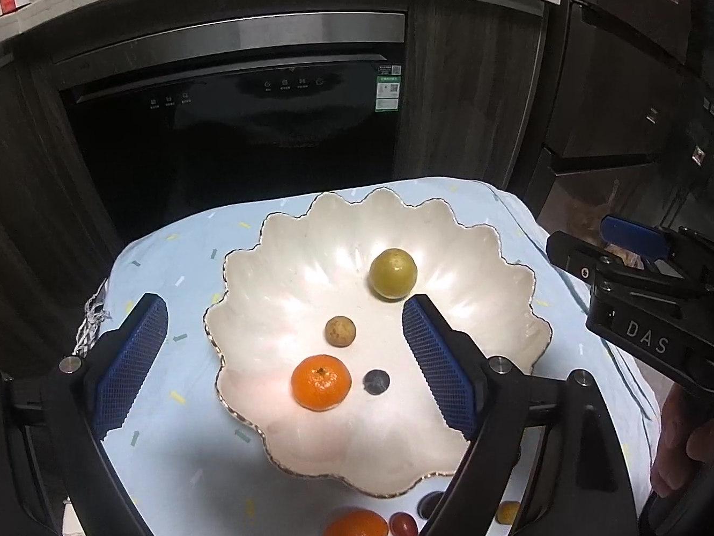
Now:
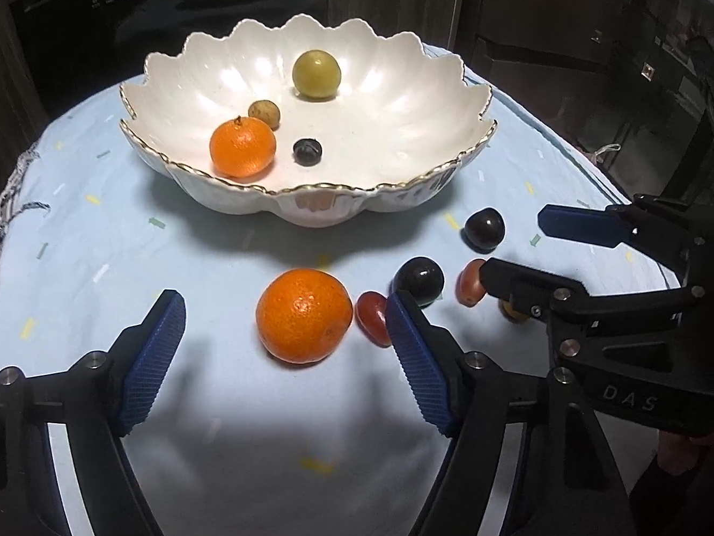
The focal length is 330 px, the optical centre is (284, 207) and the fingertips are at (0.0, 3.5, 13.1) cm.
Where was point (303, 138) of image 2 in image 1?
[375, 369]
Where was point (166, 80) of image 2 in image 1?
[245, 280]
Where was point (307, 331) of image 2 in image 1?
out of view
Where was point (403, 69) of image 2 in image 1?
[477, 267]
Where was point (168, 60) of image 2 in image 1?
[246, 256]
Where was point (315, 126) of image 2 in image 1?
[387, 341]
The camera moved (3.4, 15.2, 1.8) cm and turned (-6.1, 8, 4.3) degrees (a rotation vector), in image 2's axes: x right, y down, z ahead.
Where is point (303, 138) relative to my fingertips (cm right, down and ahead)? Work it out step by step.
In image 1: (375, 369)
Lens distortion: too large to triangulate
Estimated depth ~ 23.9 cm
Right of the camera = (x - centre x) * depth / focal length = (303 - 284) * 23.9 / 330 = 1.4 cm
Down from the camera = (y - centre y) * depth / focal length = (138 - 207) * 23.9 / 330 = -5.0 cm
Offset = (right, down, depth) - fingertips = (1.4, -5.0, 23.9) - (0.0, 3.5, 13.1) = (1.4, -8.5, 10.8) cm
Between the fingers? no
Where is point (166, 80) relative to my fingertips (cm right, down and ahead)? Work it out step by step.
In image 1: (245, 280)
Lens distortion: too large to triangulate
Estimated depth ~ 26.1 cm
Right of the camera ~ -10.3 cm
Down from the camera ~ -11.2 cm
Offset = (right, down, depth) - fingertips = (-10.3, -11.2, 26.1) - (0.0, 3.5, 13.1) = (-10.3, -14.7, 13.0) cm
Between the fingers? no
